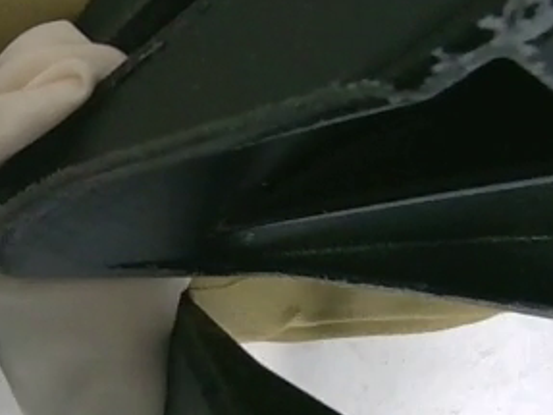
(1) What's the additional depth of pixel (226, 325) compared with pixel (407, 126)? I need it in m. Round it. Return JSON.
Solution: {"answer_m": 0.06}
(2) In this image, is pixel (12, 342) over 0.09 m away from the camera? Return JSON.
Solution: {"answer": true}
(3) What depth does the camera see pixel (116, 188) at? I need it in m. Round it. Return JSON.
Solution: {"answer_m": 0.09}
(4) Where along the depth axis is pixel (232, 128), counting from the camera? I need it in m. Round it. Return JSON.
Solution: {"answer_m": 0.07}
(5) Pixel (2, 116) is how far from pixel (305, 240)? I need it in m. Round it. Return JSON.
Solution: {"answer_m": 0.04}
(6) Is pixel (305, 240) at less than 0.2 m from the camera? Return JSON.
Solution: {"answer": true}
